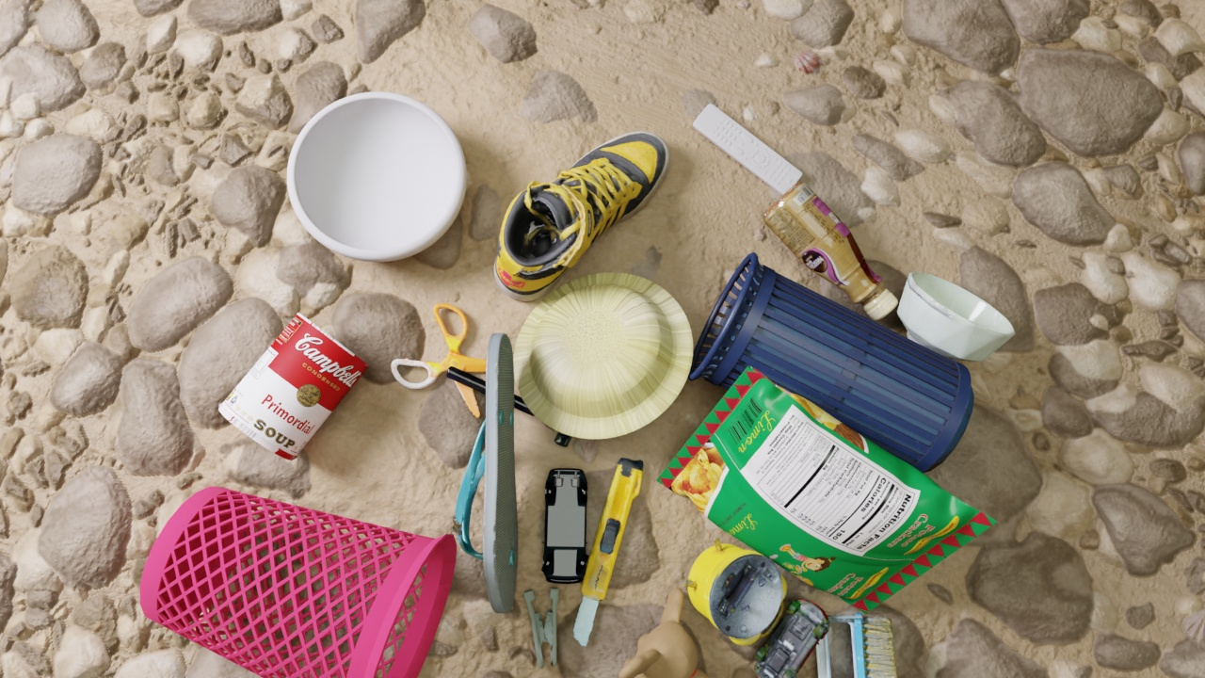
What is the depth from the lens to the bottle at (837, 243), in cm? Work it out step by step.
Edges: (780, 197), (891, 313)
True size across the line of sight ≈ 17.0 cm
Apparent size = √((891 − 780)² + (313 − 197)²) = 161 px
Focal length ≈ 860 px
Distance from the camera = focal length × true size / apparent size = 860 × 17.0 / 161 = 90.8 cm
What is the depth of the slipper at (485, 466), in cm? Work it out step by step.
Edges: (496, 333), (494, 610)
True size across the line of sight ≈ 26.3 cm
Apparent size = √((496 − 494)² + (610 − 333)²) = 277 px
Distance from the camera = focal length × true size / apparent size = 860 × 26.3 / 277 = 81.7 cm
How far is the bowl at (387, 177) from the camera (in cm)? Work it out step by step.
Edges: (285, 177), (466, 177)
True size across the line of sight ≈ 18.6 cm
Apparent size = 466 − 285 = 181 px
Distance from the camera = focal length × true size / apparent size = 860 × 18.6 / 181 = 88.4 cm
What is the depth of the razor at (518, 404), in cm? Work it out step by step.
Edges: (452, 367), (571, 440)
True size across the line of sight ≈ 14.1 cm
Apparent size = √((571 − 452)² + (440 − 367)²) = 140 px
Distance from the camera = focal length × true size / apparent size = 860 × 14.1 / 140 = 86.6 cm
